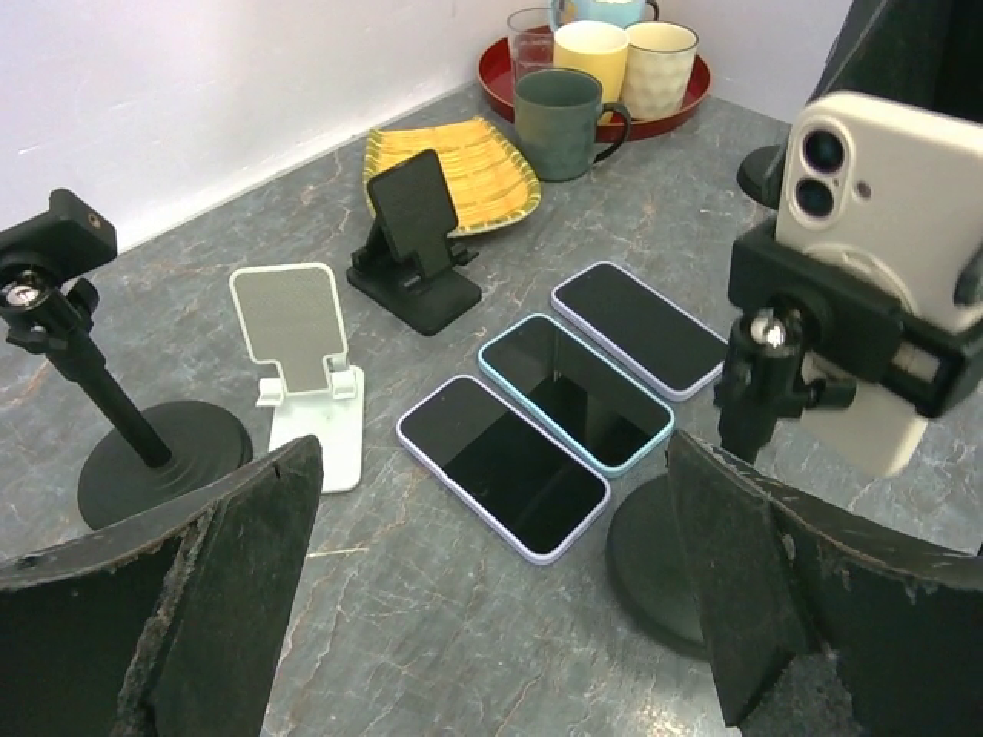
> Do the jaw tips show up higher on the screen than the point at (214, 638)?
Yes.
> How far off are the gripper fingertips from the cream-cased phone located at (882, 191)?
14.8 centimeters from the fingertips.
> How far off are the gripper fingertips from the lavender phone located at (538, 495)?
25.8 centimeters from the fingertips.
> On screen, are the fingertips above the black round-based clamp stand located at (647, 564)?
Yes.
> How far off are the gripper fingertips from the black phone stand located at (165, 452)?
33.8 centimeters from the fingertips.
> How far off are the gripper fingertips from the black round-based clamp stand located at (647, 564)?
23.5 centimeters from the fingertips.
